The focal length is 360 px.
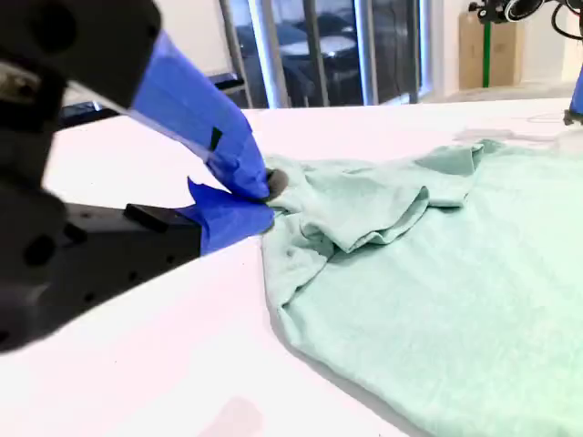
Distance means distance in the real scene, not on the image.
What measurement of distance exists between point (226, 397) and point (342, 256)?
8.2 centimetres

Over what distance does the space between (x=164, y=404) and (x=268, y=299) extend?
0.054 metres

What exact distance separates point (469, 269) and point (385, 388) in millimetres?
67

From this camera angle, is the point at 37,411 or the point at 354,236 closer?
the point at 37,411

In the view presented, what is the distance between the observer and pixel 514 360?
104 millimetres

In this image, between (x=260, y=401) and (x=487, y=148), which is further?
(x=487, y=148)

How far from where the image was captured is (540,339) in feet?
0.358

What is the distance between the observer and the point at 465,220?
0.586 ft

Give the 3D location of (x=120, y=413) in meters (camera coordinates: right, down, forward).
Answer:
(-0.054, 0.059, 0.110)

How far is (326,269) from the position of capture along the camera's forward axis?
160 mm

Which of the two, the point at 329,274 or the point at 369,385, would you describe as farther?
the point at 329,274

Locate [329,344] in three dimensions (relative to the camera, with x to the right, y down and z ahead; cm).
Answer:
(1.2, 4.1, 12.1)

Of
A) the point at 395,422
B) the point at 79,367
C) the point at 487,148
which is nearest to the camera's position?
the point at 395,422

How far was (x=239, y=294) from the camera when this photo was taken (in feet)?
0.514

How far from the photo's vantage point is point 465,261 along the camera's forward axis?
0.490 feet

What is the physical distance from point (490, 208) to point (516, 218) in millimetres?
14

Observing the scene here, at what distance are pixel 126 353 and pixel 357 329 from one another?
0.284ft

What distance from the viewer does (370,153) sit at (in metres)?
0.302

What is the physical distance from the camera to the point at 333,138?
36.7 cm

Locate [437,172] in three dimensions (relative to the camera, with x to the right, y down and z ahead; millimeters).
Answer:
(95, -34, 237)

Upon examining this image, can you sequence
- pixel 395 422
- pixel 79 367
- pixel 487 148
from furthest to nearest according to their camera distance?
pixel 487 148 > pixel 79 367 > pixel 395 422

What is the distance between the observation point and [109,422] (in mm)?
107

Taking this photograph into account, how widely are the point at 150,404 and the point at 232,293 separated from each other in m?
0.056
